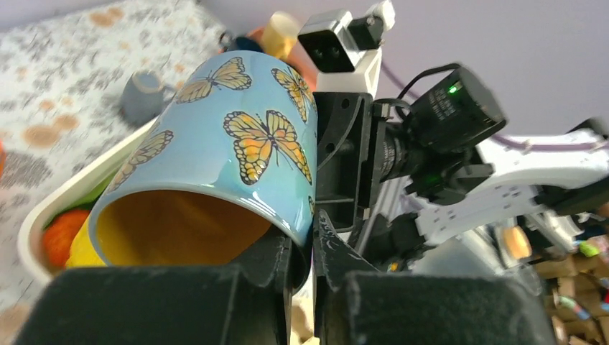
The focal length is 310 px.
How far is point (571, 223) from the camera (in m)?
1.270
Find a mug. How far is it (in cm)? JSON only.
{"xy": [144, 102], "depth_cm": 49.5}
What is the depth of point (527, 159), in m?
0.363
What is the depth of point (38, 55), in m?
0.503
